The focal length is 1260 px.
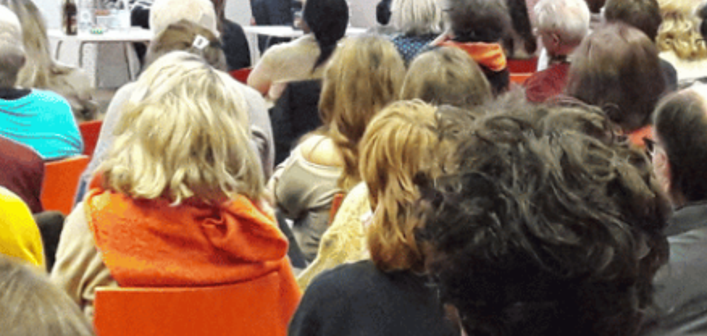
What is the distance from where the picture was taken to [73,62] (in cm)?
1076

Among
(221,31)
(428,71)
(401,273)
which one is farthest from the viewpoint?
(221,31)

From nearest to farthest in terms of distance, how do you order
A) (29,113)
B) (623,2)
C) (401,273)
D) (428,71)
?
1. (401,273)
2. (428,71)
3. (29,113)
4. (623,2)

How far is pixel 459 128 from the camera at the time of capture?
1630 mm

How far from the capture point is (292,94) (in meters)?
4.89

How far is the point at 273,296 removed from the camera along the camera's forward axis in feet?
9.27

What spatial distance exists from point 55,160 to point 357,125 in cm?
111

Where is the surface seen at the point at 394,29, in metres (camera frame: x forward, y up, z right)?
(5.55, 0.61, 0.18)

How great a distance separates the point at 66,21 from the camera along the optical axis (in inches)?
305

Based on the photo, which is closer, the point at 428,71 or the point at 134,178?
the point at 134,178

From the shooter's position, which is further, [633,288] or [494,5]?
[494,5]

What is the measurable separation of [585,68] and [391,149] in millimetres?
1603

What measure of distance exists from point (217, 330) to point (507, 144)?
1.42m

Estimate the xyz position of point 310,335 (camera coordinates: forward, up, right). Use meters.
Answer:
(2.26, -0.30, -0.08)

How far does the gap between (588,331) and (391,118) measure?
3.97ft

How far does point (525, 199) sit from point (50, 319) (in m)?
0.49

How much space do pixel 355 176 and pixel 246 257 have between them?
0.77 m

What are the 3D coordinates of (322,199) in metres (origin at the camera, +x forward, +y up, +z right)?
(3.68, -0.09, -0.09)

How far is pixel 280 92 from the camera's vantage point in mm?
5180

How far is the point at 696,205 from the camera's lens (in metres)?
2.35

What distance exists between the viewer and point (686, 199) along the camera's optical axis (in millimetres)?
2438

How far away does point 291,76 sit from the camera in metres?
5.34

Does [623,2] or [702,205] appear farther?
[623,2]
